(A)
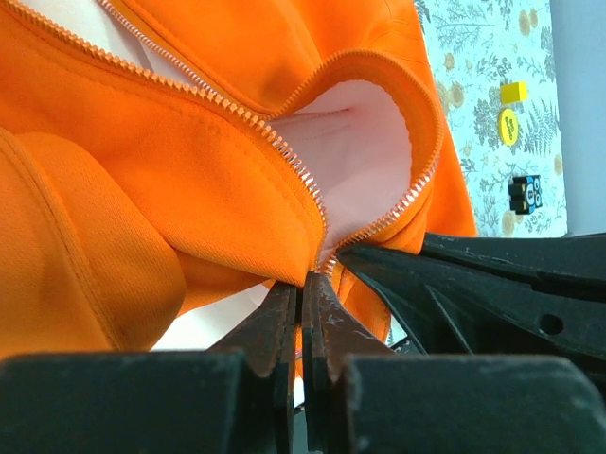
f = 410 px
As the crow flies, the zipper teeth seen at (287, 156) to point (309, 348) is 6.5 cm.
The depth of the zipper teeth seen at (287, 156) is 12.6 cm.
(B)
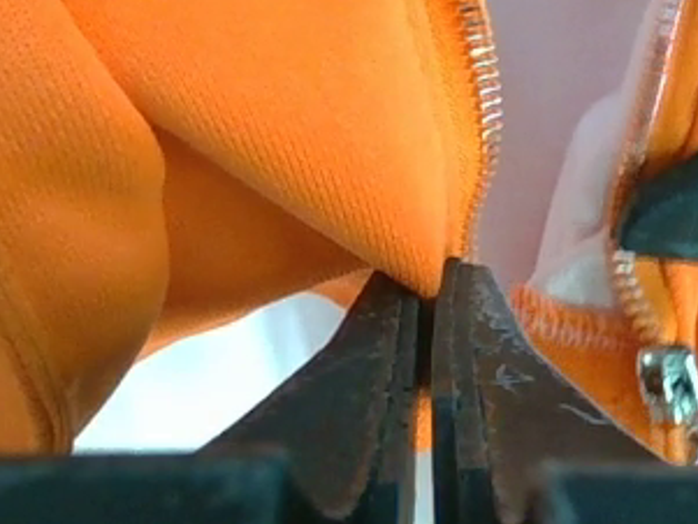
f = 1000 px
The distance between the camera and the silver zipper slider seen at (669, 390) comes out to 15.6 cm.
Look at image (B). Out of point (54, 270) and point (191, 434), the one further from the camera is point (191, 434).
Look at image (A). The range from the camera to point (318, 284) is 12.4 cm.
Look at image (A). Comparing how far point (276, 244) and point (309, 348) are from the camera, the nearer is point (309, 348).
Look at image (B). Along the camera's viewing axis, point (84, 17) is 10.8 cm out.
